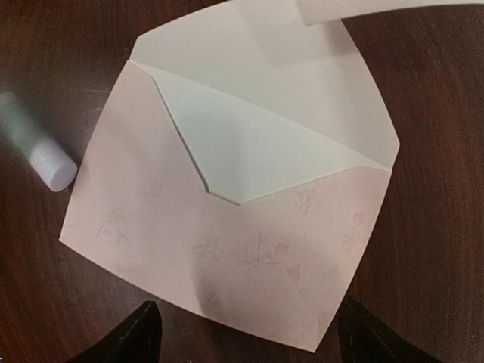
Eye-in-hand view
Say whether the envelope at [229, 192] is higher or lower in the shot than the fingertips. Higher.
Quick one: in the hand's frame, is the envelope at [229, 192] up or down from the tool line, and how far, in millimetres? 31mm up.
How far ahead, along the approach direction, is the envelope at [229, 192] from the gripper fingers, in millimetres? Around 49mm.
